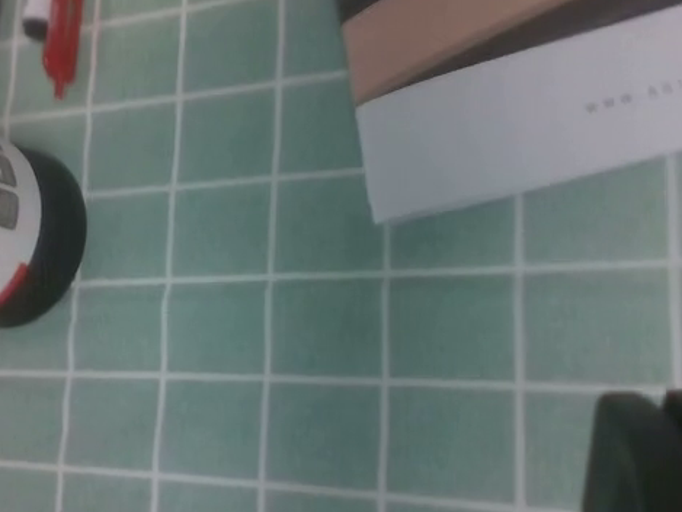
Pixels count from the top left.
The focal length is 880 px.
Prompt: Say the depth of the point at (x=637, y=306). (Unit: cm) Roughly is fine.
Response: 28

Prompt: Can you tell how far the pen seen at (x=64, y=10) is from the camera, in cm? Roughly is fine.
Response: 40

Prompt: Could you tell me how far apart the pen seen at (x=64, y=10) and the point at (x=617, y=182) really are, in cm? Roughly is fine.
Response: 25

